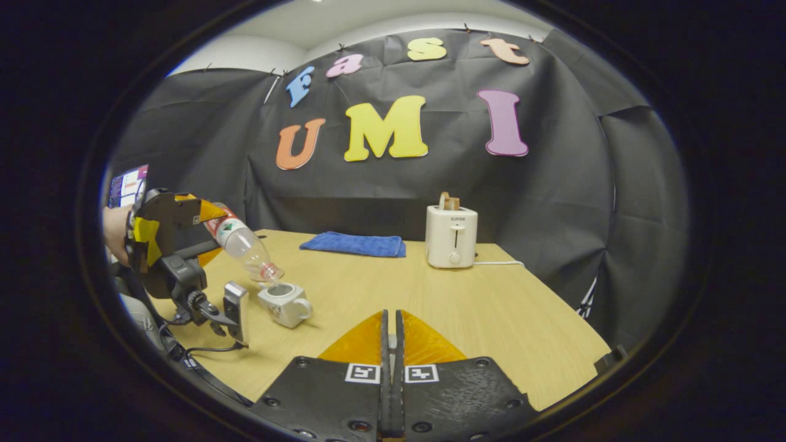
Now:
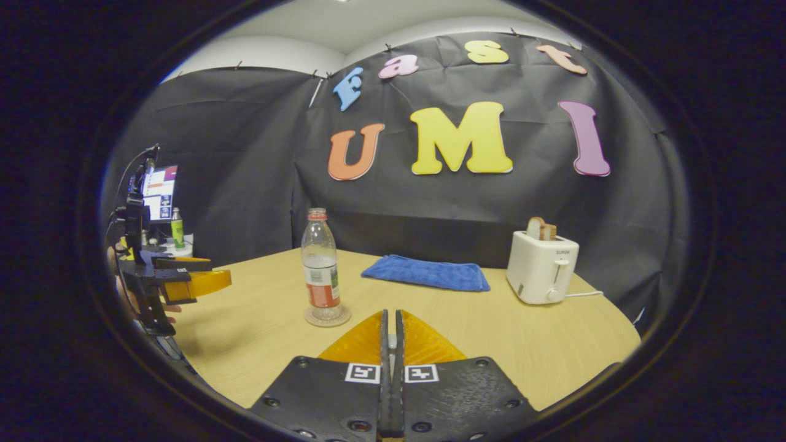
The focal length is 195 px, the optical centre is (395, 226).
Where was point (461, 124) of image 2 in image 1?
[387, 117]
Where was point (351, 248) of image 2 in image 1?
[296, 229]
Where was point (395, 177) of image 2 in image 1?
[331, 164]
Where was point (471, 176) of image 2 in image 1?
[394, 161]
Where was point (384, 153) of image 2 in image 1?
[323, 144]
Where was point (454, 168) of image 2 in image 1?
[378, 154]
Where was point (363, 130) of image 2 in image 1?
[307, 124]
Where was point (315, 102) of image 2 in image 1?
[269, 99]
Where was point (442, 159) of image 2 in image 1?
[369, 147]
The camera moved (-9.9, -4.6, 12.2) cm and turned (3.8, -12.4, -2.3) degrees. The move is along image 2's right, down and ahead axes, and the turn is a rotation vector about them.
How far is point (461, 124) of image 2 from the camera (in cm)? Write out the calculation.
Match in image 1: (387, 117)
Lens distortion: too large to triangulate
Estimated depth ≈ 58.6 cm
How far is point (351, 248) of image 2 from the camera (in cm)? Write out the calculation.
Match in image 1: (296, 229)
Lens distortion: too large to triangulate
Estimated depth ≈ 87.9 cm
